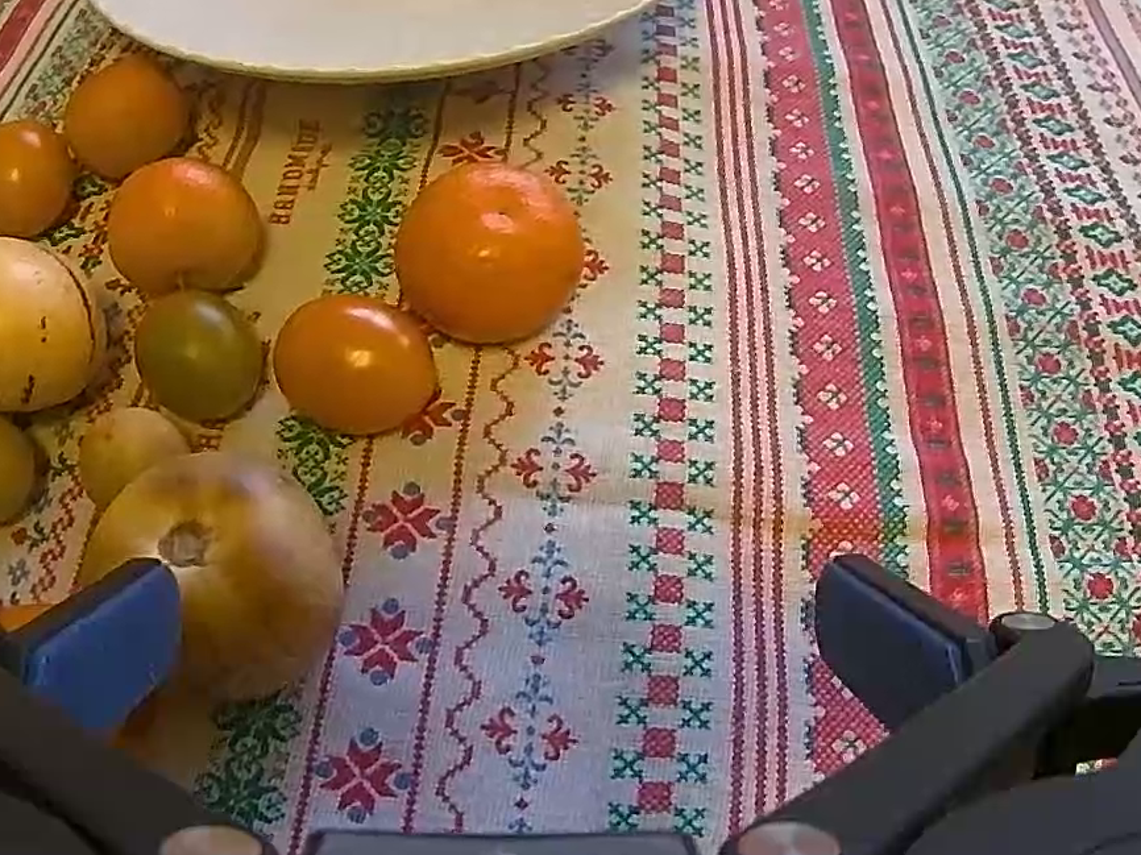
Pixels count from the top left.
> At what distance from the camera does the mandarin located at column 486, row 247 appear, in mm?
219 mm
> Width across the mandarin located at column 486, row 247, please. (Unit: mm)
44 mm
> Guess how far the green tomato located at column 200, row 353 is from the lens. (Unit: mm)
217 mm
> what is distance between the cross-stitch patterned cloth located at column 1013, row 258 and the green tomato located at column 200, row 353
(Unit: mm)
226 mm
